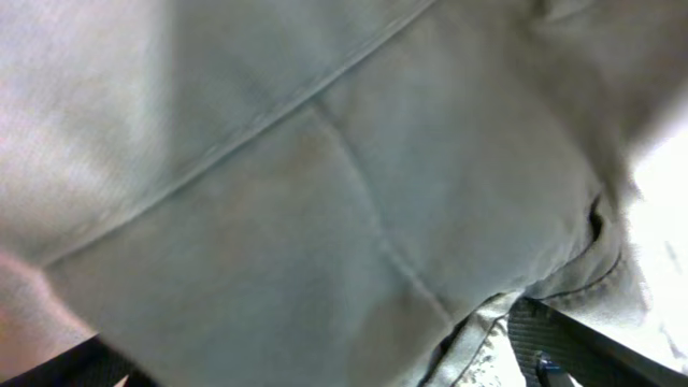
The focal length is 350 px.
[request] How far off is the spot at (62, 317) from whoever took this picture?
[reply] 8.5 cm
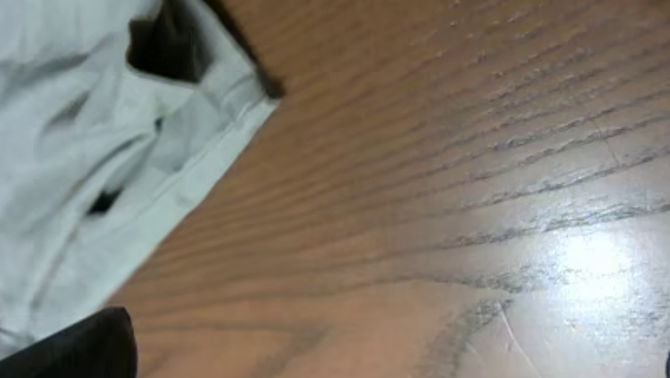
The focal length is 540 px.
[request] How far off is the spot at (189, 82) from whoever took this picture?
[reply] 20.9 cm
